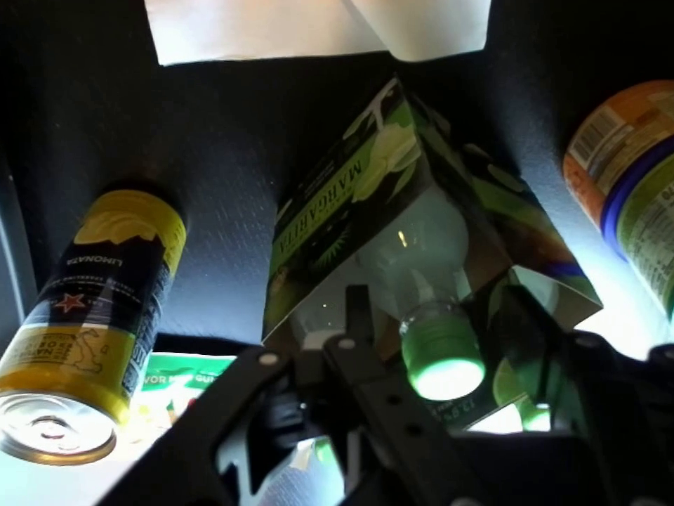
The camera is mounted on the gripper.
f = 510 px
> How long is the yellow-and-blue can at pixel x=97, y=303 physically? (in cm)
14.5
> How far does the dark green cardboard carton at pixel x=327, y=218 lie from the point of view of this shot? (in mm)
232
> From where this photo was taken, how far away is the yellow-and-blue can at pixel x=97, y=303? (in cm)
23.2
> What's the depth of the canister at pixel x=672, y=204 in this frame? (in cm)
22.3
